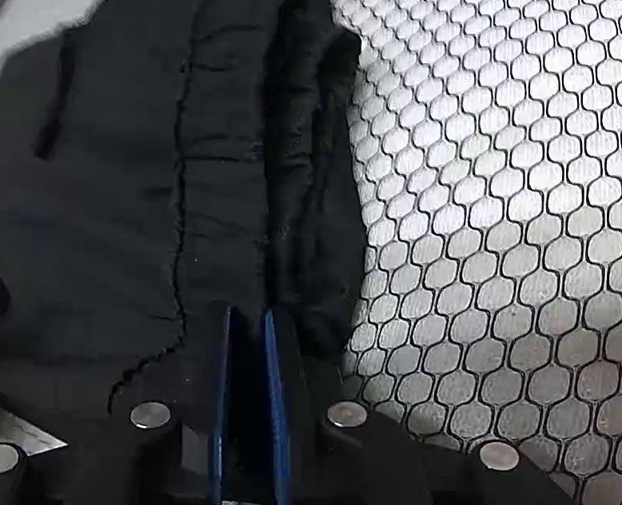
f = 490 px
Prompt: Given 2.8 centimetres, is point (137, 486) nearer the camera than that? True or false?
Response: False.

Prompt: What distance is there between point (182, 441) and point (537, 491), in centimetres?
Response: 5.9 centimetres.

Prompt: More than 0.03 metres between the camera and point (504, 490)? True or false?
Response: True.

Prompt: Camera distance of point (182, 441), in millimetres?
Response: 78 millimetres.

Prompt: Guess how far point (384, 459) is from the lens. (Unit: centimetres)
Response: 7.3 centimetres.

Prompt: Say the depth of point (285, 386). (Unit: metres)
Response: 0.091 metres.

